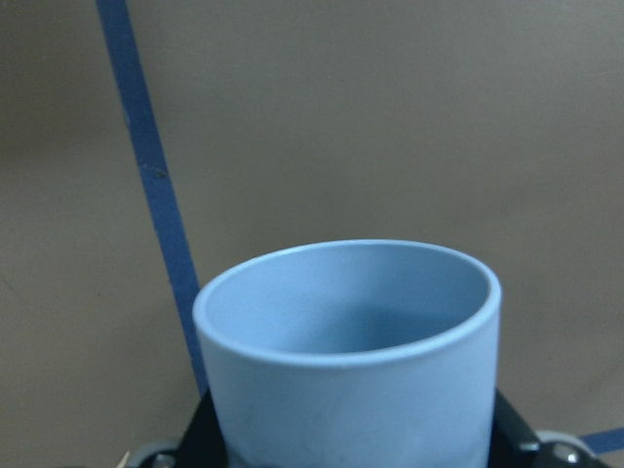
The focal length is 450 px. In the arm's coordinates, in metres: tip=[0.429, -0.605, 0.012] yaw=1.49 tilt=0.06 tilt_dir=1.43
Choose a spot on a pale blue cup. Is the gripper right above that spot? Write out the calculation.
Pale blue cup: pixel (351, 360)
Where the gripper would land: (343, 381)
Gap right in the picture ≈ -0.007 m
Gap up in the picture ≈ 0.039 m
Picture right, in the arm's axes = (cos(yaw), sin(yaw)) = (cos(1.49), sin(1.49)) = (0.081, 0.997)
Picture up, in the arm's axes = (-sin(yaw), cos(yaw)) = (-0.997, 0.081)
Move = gap right · picture right + gap up · picture up = -0.007 · (0.081, 0.997) + 0.039 · (-0.997, 0.081) = (-0.039, -0.004) m
Goal = tip + move = (0.429, -0.605) + (-0.039, -0.004) = (0.390, -0.609) m
Length of the move = √((-0.039)² + (-0.004)²) = 0.039 m
Lined up (within 0.02 m)? 0.039 ≥ 0.02, so no
